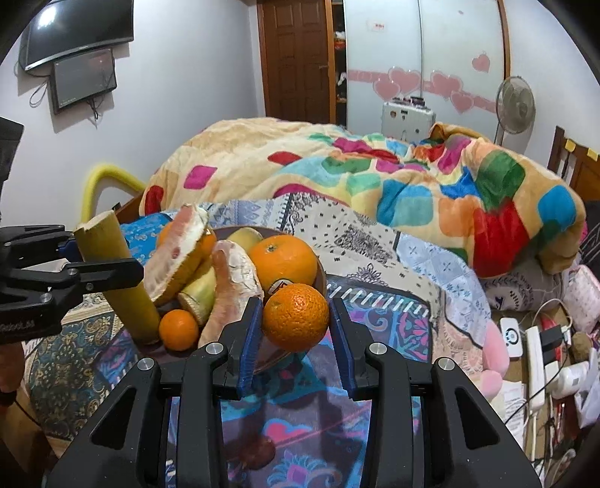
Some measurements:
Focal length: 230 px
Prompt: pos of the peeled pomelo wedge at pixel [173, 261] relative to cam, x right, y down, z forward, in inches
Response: (-3.8, 0.4, 6.7)

